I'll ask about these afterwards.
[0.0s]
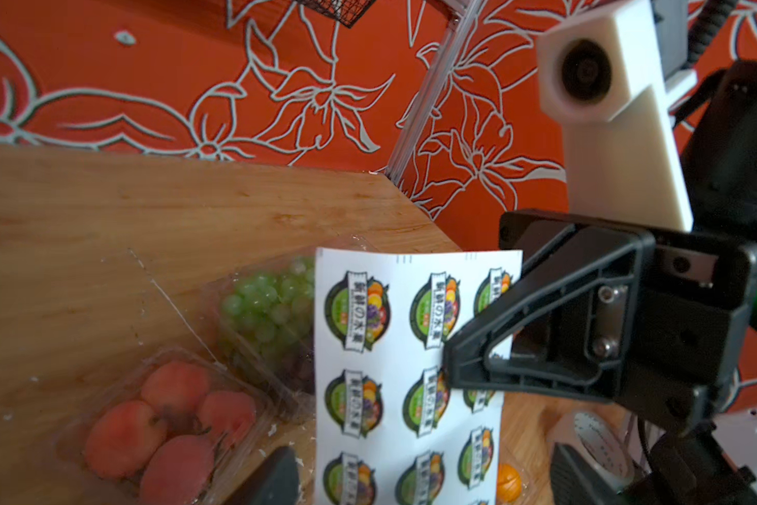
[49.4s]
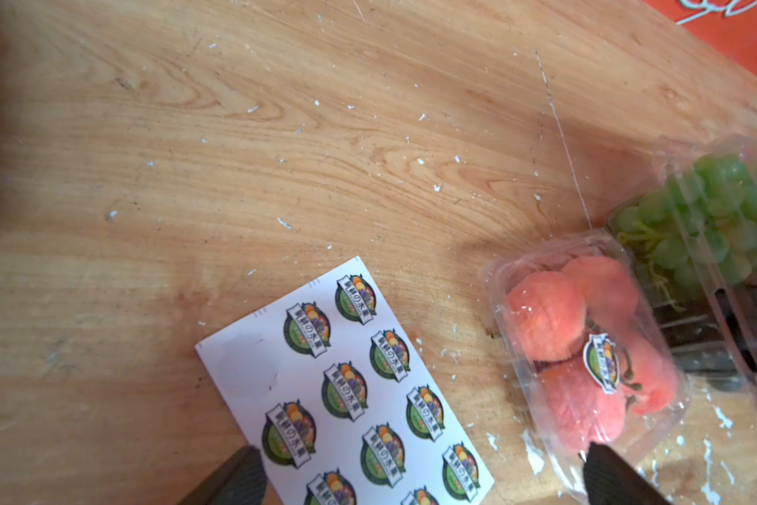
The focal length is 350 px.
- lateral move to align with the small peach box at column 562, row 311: 7.1cm to the right
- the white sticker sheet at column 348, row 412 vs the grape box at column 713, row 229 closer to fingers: The white sticker sheet
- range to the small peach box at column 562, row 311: 17.4cm
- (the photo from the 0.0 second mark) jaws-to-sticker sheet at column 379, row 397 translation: 1.3cm to the left, then 0.1cm up, then 2.1cm forward
